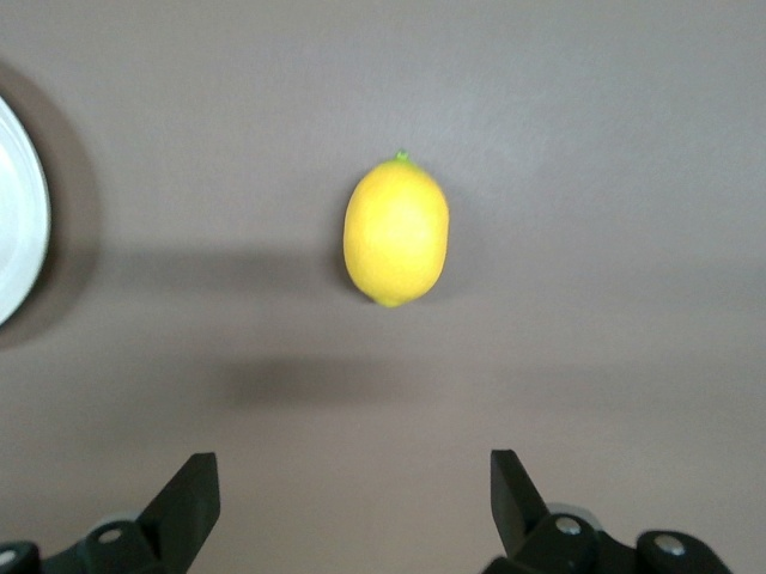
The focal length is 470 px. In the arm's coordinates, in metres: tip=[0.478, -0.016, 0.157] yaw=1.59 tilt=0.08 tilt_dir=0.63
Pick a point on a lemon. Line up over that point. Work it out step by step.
Lemon: at (397, 212)
Going straight down, the gripper lands at: (357, 334)
Gap right in the image ~ 0.025 m
Gap up in the image ~ 0.084 m
Image right, in the arm's axes = (cos(yaw), sin(yaw)) = (cos(1.59), sin(1.59)) = (-0.019, 1.000)
Image up, in the arm's axes = (-sin(yaw), cos(yaw)) = (-1.000, -0.019)
Move = gap right * image right + gap up * image up = 0.025 * (-0.019, 1.000) + 0.084 * (-1.000, -0.019) = (-0.084, 0.023) m
New position = tip + move = (0.478, -0.016) + (-0.084, 0.023) = (0.394, 0.007) m
Distance to move = sqrt((-0.084)**2 + 0.023**2) = 0.087 m
Lined up to begin with (within 0.02 m)? 0.087 >= 0.02, so no
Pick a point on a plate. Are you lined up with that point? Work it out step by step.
Plate: at (25, 206)
Going straight down, the gripper lands at: (357, 334)
Gap right in the image ~ -0.201 m
Gap up in the image ~ 0.091 m
Image right, in the arm's axes = (cos(yaw), sin(yaw)) = (cos(1.59), sin(1.59)) = (-0.019, 1.000)
Image up, in the arm's axes = (-sin(yaw), cos(yaw)) = (-1.000, -0.019)
Move = gap right * image right + gap up * image up = -0.201 * (-0.019, 1.000) + 0.091 * (-1.000, -0.019) = (-0.087, -0.203) m
New position = tip + move = (0.478, -0.016) + (-0.087, -0.203) = (0.391, -0.219) m
Distance to move = sqrt((-0.087)**2 + (-0.203)**2) = 0.221 m
Lined up (within 0.02 m)? 0.221 >= 0.02, so no
